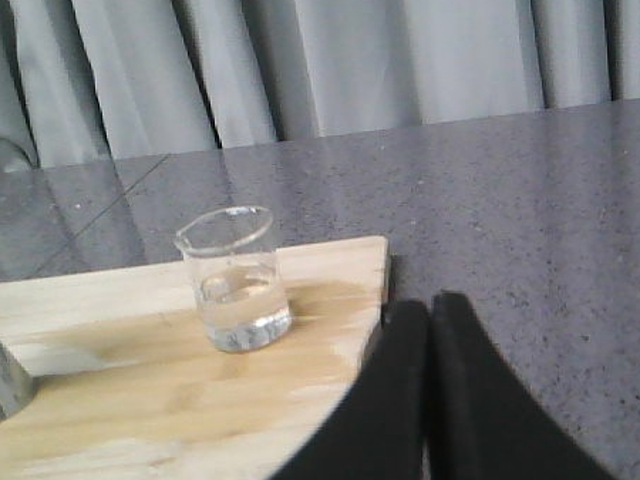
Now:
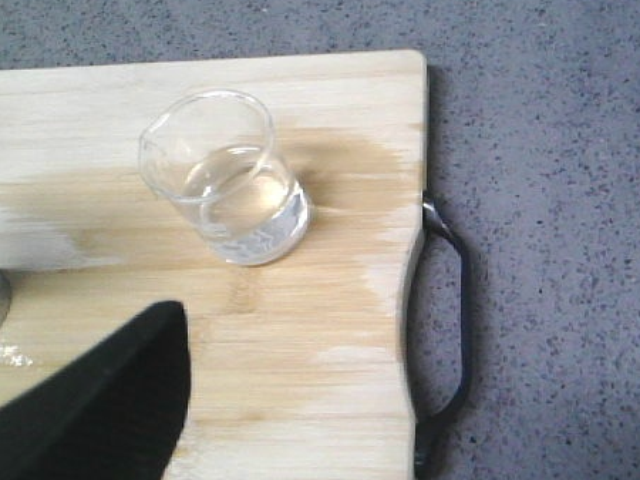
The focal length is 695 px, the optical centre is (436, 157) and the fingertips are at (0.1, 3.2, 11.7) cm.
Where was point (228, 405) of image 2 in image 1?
[212, 429]
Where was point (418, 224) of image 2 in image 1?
[377, 318]
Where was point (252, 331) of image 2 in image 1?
[237, 386]
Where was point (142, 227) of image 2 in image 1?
[156, 341]
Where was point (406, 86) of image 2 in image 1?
[372, 251]
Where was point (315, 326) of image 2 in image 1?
[289, 378]
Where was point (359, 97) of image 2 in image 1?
[338, 260]
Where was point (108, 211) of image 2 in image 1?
[130, 336]
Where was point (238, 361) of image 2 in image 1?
[224, 403]
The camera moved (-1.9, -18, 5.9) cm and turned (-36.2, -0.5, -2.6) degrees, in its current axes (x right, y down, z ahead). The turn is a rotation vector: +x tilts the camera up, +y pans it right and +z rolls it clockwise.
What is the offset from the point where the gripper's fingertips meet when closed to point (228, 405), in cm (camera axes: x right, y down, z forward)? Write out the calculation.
In image 1: (212, 429)
Lens distortion: small
Corrected for the turn = (212, 429) rotated by (36.2, 0.5, 2.6) degrees = (224, -37)
Shift in y = -37 - 405 = -442 px
Pixels from centre = -37 - 157 = -194 px
Depth = (focal length · move down - pixels from centre · move ahead) / shift = (695 · (-18) - (-194) · 5.9) / (-442) = (-12510 - (-1144.6)) / (-442) = -11365.4 / (-442) = 25.7 cm
Right of the camera = (x - centre x) · depth / focal length = (228 - 436) · 25.7 / 695 = -7.7 cm
Down from the camera = (y - centre y) · depth / focal length = (405 - 157) · 25.7 / 695 = 9.2 cm
Offset = (right, down, depth) - fingertips = (-7.7, 9.2, 25.7) - (0.1, 3.2, 11.7) = (-7.8, 6.0, 14.0) cm
Would the fingertips close on that exact spot? no
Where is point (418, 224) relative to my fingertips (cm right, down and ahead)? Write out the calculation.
In image 1: (377, 318)
Lens distortion: small
Corrected for the turn = (377, 318) rotated by (36.2, 0.5, 2.6) degrees = (383, -143)
Shift in y = -143 - 224 = -367 px
Pixels from centre = -143 - 157 = -300 px
Depth = (focal length · move down - pixels from centre · move ahead) / shift = (695 · (-18) - (-300) · 5.9) / (-367) = (-12510 - (-1770)) / (-367) = -10740 / (-367) = 29.3 cm
Right of the camera = (x - centre x) · depth / focal length = (418 - 436) · 29.3 / 695 = -0.8 cm
Down from the camera = (y - centre y) · depth / focal length = (224 - 157) · 29.3 / 695 = 2.8 cm
Offset = (right, down, depth) - fingertips = (-0.8, 2.8, 29.3) - (0.1, 3.2, 11.7) = (-0.9, -0.4, 17.6) cm
Would the fingertips close on that exact spot? no
